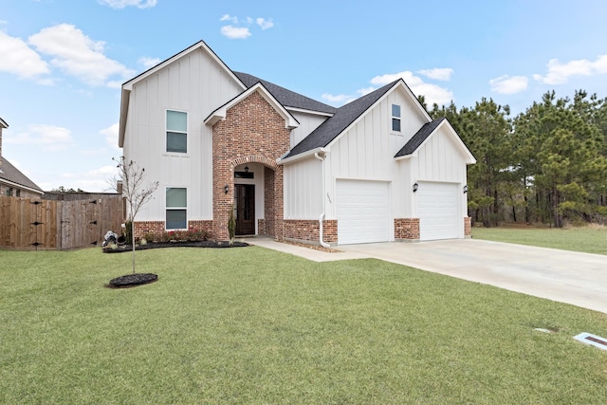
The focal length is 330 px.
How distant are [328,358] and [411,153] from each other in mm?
10637

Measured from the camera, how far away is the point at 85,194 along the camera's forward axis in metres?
20.6

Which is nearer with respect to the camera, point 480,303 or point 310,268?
point 480,303

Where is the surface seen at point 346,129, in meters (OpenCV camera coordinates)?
(1.57, -2.65, 11.99)

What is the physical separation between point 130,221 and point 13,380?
9331mm

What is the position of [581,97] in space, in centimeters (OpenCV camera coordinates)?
(2389, -903, 2834)

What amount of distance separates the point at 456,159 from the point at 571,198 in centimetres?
1531

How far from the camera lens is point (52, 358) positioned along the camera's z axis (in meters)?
3.30

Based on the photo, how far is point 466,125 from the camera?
80.7 ft

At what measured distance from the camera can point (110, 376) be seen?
2.94 meters

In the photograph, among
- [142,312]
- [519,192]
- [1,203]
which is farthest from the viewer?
[519,192]

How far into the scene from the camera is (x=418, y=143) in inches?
506

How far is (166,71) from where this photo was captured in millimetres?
12727

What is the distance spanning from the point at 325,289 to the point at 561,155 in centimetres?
2486

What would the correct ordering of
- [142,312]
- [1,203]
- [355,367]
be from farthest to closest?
1. [1,203]
2. [142,312]
3. [355,367]

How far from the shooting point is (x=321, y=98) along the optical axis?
20.5 meters

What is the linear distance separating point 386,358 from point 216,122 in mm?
11512

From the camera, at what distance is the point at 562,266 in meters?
7.59

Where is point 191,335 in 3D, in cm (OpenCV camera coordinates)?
(-129, 152, 378)

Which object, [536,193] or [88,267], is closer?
[88,267]

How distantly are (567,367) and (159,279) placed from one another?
629 centimetres

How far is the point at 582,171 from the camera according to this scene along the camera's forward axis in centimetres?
2161

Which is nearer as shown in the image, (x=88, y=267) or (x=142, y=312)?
(x=142, y=312)
